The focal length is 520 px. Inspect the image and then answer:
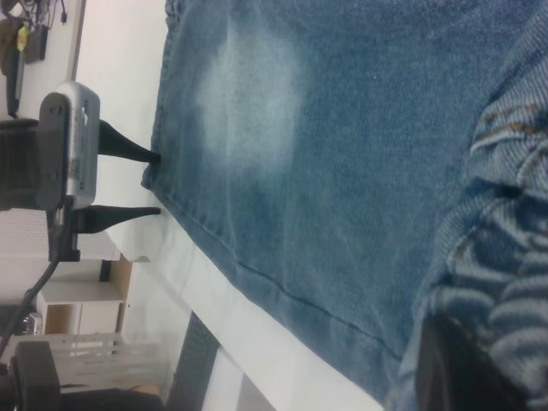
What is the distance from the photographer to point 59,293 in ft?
8.438

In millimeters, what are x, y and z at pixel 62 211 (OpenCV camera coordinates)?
(-155, 5, 387)

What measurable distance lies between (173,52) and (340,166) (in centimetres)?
26.6

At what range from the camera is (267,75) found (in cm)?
32.7

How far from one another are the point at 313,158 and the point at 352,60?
54 mm

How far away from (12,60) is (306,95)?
195.5 centimetres

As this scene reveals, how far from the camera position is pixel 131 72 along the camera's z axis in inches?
22.56

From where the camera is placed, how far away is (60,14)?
5.430 feet

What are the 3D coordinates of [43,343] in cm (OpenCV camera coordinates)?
(-20.8, 12.5, 47.6)

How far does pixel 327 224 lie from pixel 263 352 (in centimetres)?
9.9

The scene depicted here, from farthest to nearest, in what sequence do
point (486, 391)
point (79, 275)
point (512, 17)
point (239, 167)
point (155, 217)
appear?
point (79, 275)
point (155, 217)
point (239, 167)
point (512, 17)
point (486, 391)

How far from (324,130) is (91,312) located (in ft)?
8.258

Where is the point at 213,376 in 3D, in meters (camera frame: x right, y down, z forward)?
(-0.115, 0.325, 0.999)

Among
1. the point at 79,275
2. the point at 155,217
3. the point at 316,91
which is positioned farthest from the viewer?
the point at 79,275

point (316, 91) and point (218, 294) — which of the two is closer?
point (316, 91)

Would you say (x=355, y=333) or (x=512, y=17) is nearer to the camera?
(x=512, y=17)

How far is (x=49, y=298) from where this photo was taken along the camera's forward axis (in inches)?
99.15

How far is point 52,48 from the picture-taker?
173.1 cm

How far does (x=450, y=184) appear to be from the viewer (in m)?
0.201

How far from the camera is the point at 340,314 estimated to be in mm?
249

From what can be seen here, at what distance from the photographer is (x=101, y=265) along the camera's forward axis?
2.691 meters

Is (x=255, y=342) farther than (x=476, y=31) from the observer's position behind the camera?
Yes

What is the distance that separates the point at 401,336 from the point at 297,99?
0.478 ft
